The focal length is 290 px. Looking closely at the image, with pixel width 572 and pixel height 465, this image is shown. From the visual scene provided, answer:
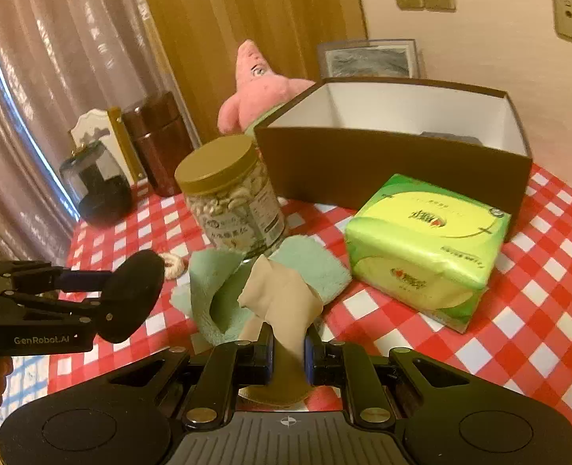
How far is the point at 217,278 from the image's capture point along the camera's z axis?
0.268 metres

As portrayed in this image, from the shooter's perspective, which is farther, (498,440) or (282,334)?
(282,334)

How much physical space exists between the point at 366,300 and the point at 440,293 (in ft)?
0.283

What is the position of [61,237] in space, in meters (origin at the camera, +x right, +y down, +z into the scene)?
(-1.333, -0.002, 1.393)

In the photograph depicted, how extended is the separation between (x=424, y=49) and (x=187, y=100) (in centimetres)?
54.7

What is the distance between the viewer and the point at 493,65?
375 millimetres

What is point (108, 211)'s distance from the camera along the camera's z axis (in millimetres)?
511

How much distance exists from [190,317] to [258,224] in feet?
0.439

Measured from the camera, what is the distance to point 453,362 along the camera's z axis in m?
0.212

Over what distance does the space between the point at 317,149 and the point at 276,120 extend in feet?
0.350

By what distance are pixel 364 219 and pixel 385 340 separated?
0.369 feet

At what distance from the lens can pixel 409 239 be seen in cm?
22.4

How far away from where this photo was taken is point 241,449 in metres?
0.044

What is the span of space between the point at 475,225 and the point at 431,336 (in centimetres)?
10.8

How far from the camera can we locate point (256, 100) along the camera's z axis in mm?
532

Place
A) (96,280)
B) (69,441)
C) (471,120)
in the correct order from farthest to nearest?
(471,120) → (96,280) → (69,441)

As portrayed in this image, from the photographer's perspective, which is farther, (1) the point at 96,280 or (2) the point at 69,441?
(1) the point at 96,280

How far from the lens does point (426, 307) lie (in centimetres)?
24.2

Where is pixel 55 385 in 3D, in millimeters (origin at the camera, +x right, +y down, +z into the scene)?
(-317, 198, 271)

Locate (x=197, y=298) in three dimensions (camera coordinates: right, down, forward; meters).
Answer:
(-0.078, 0.057, 0.248)

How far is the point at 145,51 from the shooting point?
1.134 metres

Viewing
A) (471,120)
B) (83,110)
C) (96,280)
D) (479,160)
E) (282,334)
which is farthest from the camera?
(83,110)

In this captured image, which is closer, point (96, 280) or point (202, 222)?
point (96, 280)
